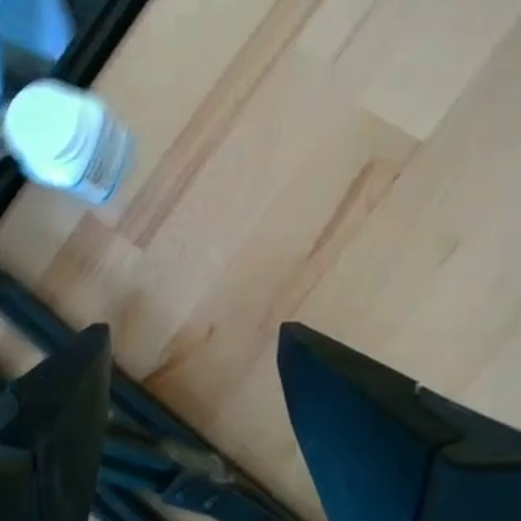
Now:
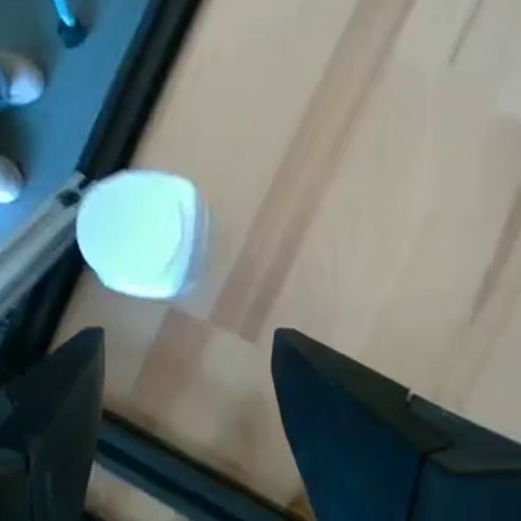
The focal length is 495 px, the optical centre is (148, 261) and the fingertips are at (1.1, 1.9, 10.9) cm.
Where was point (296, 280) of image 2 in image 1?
[186, 205]
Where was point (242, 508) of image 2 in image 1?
[118, 385]
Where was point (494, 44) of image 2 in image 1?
[369, 54]
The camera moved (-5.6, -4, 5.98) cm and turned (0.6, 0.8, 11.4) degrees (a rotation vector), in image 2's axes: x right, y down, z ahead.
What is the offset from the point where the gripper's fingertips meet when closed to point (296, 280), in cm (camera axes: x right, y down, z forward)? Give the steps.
Same point in image 1: (186, 205)
Lens distortion: small
With the camera's turn undone = (186, 205) rotated by (-0.6, -0.8, -11.4) degrees = (168, 205)
Shift in x = 168 - 296 = -128 px
Pixels from centre = 168 - 148 = 20 px
Depth = (focal length * move right - pixels from centre * move ahead) / shift = (495 * (-5.6) - 20 * 5.98) / (-128) = (-2772 - 119.6) / (-128) = -2891.6 / (-128) = 22.6 cm
Right of the camera = (x - centre x) * depth / focal length = (296 - 148) * 22.6 / 495 = 6.8 cm
Down from the camera = (y - centre y) * depth / focal length = (280 - 261) * 22.6 / 495 = 0.9 cm
From the fingertips = (right, down, depth) - fingertips = (6.8, 0.9, 22.6) - (1.1, 1.9, 10.9) = (5.7, -1.0, 11.7) cm
Would closing now pinch that exact spot? no
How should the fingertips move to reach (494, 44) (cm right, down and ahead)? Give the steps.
Same point in image 1: (369, 54)
Lens distortion: small
With the camera's turn undone = (369, 54) rotated by (-0.6, -0.8, -11.4) degrees = (316, 23)
Shift in x = 316 - 494 = -178 px
Pixels from centre = 316 - 148 = 168 px
Depth = (focal length * move right - pixels from centre * move ahead) / shift = (495 * (-5.6) - 168 * 5.98) / (-178) = (-2772 - 1004.64) / (-178) = -3776.64 / (-178) = 21.2 cm
Right of the camera ≈ 15.1 cm
Down from the camera ≈ -9.4 cm
From the fingertips = (right, down, depth) - fingertips = (15.1, -9.4, 21.2) - (1.1, 1.9, 10.9) = (14.0, -11.3, 10.3) cm
Would closing now pinch that exact spot? no
